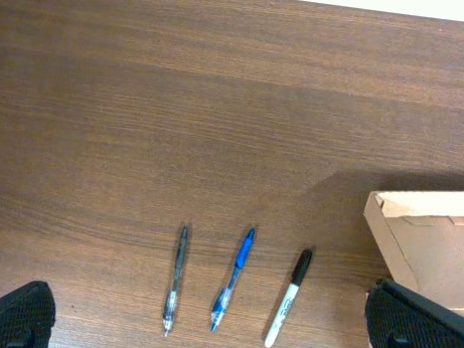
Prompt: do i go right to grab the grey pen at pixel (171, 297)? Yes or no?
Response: No.

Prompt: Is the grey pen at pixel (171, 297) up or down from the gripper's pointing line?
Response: Down.

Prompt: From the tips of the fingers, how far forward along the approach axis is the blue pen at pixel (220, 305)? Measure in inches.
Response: 9.6 in.

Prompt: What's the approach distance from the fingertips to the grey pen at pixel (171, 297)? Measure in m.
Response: 0.252 m.

